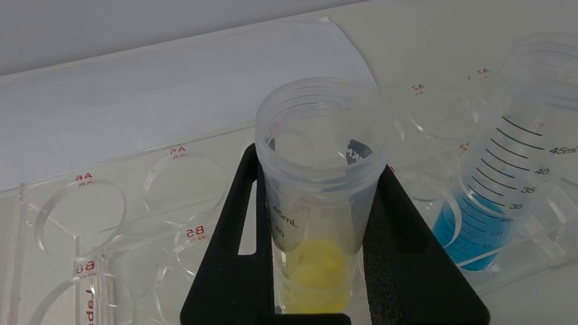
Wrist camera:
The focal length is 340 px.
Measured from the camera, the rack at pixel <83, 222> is 19.6 centimetres away.
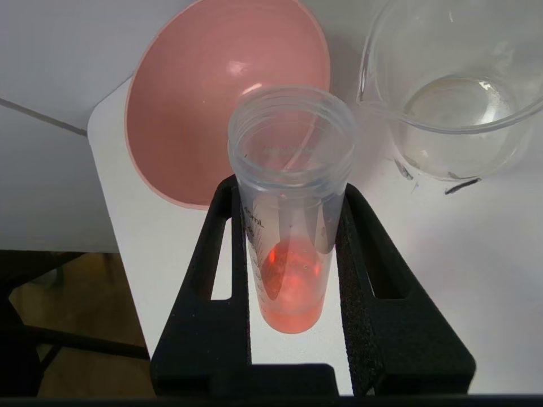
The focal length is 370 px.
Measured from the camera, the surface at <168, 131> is 28.3 centimetres away.
